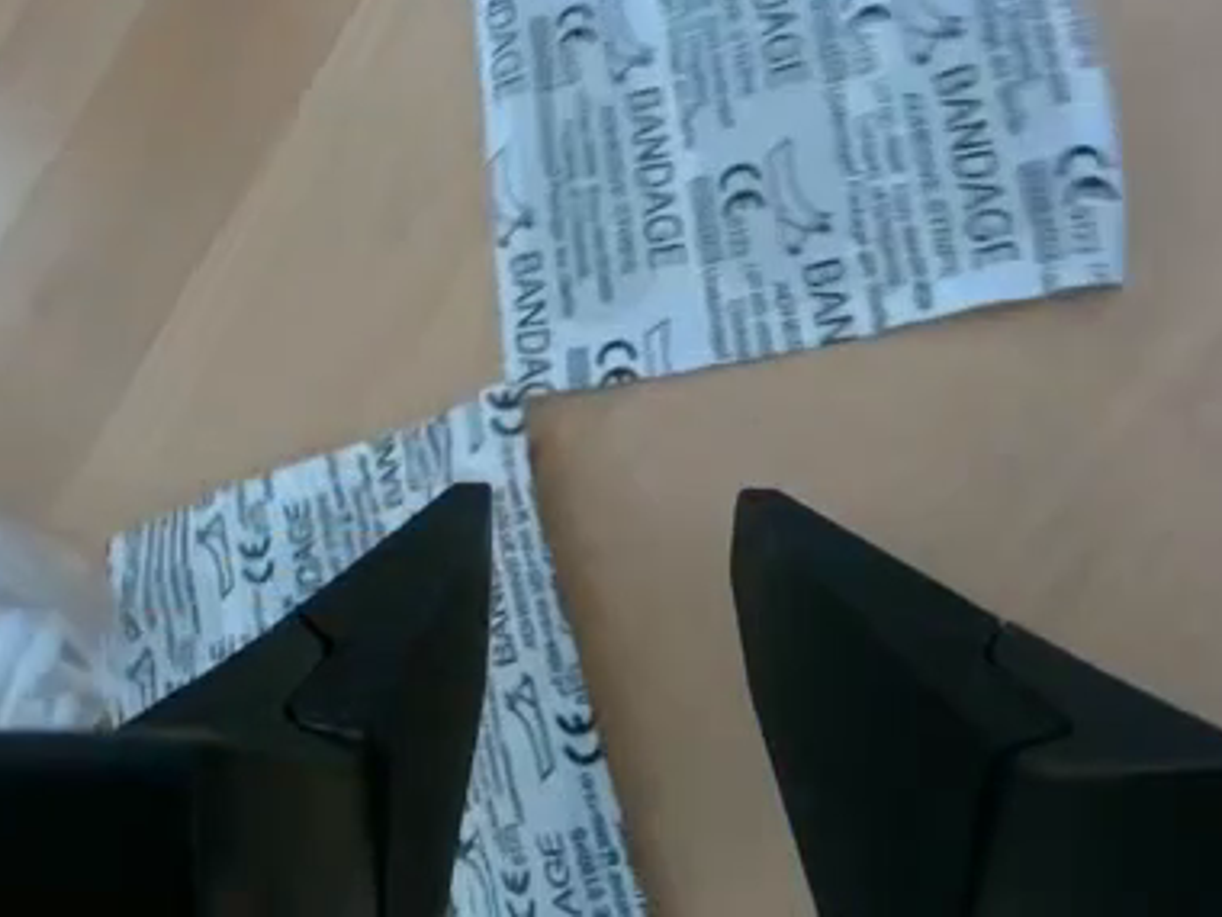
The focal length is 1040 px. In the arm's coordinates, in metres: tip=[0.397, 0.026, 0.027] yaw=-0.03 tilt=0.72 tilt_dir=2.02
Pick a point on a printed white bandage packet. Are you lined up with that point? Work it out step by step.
Printed white bandage packet: at (802, 143)
Where the gripper would land, going straight down: (686, 553)
Error right in the image ≈ 0.019 m
Error up in the image ≈ 0.055 m
Image right, in the arm's axes = (cos(yaw), sin(yaw)) = (cos(-0.03), sin(-0.03)) = (1.000, -0.030)
Image up, in the arm's axes = (-sin(yaw), cos(yaw)) = (0.030, 1.000)
Move = error right · image right + error up · image up = 0.019 · (1.000, -0.030) + 0.055 · (0.030, 1.000) = (0.021, 0.054) m
Target = tip + move = (0.397, 0.026) + (0.021, 0.054) = (0.418, 0.080) m
Length of the move = √(0.021² + 0.054²) = 0.058 m
Lined up (within 0.02 m)? 0.058 ≥ 0.02, so no
